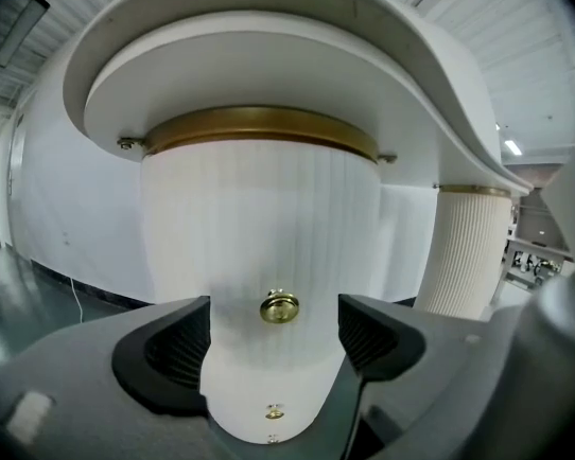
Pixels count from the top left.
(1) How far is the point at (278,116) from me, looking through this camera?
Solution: 9.8 cm.
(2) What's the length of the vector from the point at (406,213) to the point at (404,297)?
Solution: 51.8 cm.
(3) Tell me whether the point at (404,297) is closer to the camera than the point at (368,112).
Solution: No.
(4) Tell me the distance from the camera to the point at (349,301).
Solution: 8.1 cm.
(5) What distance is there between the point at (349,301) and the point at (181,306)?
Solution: 8.6 cm.
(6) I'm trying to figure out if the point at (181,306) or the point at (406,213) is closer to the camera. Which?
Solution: The point at (181,306).
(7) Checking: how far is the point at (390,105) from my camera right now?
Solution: 8.5 cm.
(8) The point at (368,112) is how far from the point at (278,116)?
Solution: 7.2 cm.
